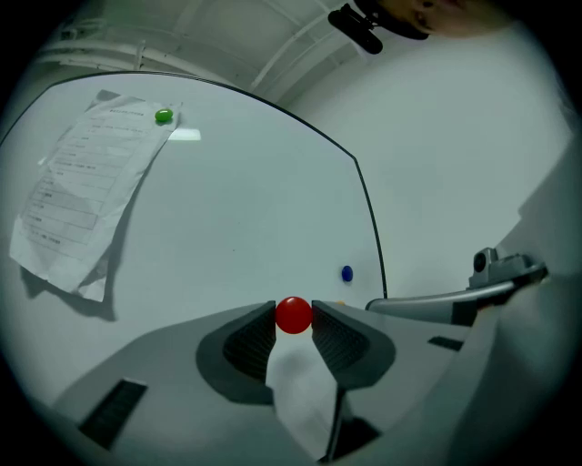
### Looking at this photo, would you say the spot at pixel (279, 309) is nearer to the camera than the spot at pixel (372, 293)?
Yes.

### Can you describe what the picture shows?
A fisheye view shows a gripper holding a round red object in front of a whiteboard, where a sheet of paper hangs under a green magnet and part of a person's head is visible at the top.

### Would the spot at pixel (376, 195) be more than 0.3 metres from the camera in this shot?
Yes.

### Range to the smooth round red magnet seen at (294, 315)? Tell me briefly.
Its depth is about 0.109 metres.

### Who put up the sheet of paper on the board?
The photo can't tell us who put the paper up.

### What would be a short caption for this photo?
Gripper at a whiteboard

